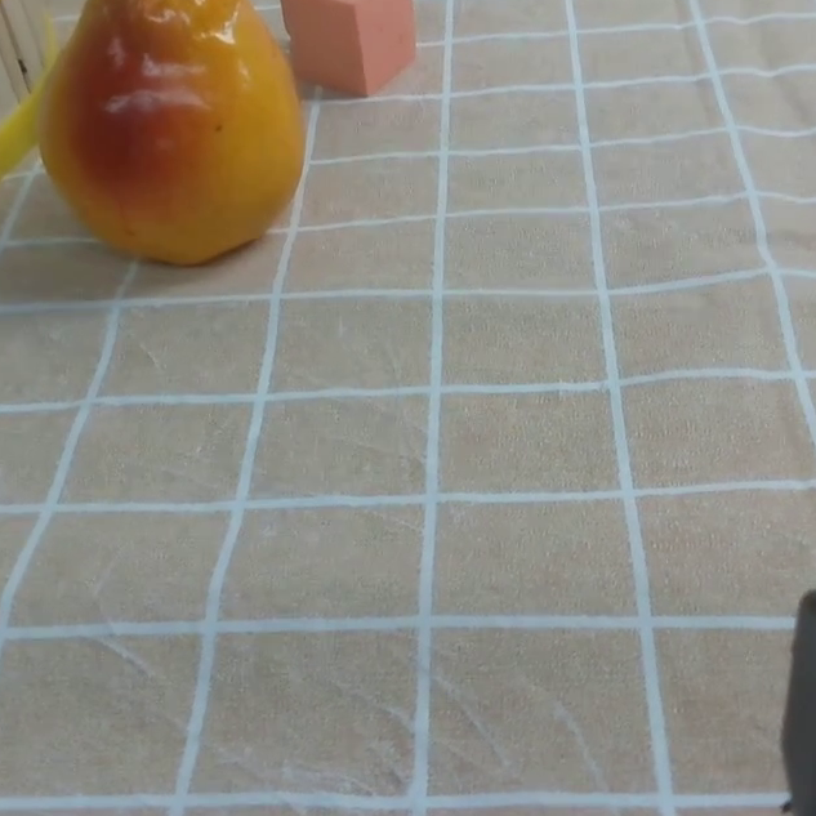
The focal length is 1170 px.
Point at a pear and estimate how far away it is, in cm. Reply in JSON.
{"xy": [173, 103], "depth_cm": 33.0}
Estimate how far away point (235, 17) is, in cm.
34.0
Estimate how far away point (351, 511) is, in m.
0.291
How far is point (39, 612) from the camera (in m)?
0.279
